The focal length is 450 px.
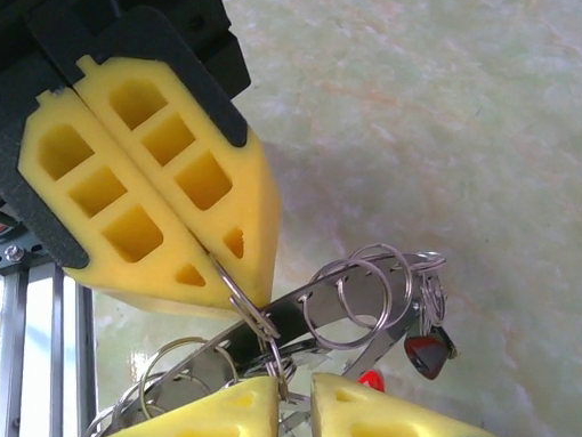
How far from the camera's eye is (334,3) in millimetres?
528

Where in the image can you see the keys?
(429, 349)

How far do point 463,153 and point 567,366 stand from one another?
181 millimetres

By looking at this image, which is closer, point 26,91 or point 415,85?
point 26,91

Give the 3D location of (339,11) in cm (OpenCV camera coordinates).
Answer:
(5.6, -23.9, 51.5)

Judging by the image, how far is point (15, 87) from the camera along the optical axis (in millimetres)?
98

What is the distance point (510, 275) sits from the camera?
1.013 ft

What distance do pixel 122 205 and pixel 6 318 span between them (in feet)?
1.021

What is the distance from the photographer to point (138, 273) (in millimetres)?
93

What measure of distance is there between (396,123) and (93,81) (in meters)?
0.342

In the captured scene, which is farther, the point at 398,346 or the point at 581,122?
the point at 581,122

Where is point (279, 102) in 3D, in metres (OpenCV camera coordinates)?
(-0.012, -0.115, 0.439)

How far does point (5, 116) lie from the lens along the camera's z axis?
0.312 ft

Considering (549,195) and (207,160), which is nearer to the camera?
(207,160)

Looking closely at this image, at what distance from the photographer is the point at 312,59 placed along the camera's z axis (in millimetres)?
471

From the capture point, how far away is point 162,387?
0.107 metres

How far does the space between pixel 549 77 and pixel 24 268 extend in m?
0.495

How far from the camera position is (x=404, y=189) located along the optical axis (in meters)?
0.361
